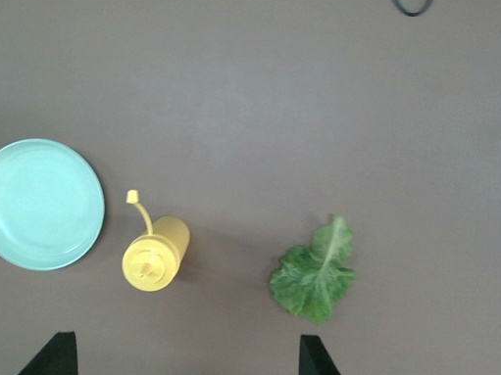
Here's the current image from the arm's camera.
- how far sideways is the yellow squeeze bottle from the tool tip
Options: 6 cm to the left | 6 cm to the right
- 6 cm to the left
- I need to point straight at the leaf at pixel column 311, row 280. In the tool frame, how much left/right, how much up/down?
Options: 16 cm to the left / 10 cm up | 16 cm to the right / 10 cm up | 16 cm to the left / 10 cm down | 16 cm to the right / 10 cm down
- 16 cm to the right / 10 cm down
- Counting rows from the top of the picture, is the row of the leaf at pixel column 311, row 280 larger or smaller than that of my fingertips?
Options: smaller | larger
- smaller
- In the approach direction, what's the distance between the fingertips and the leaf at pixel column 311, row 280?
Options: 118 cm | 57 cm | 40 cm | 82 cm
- 40 cm
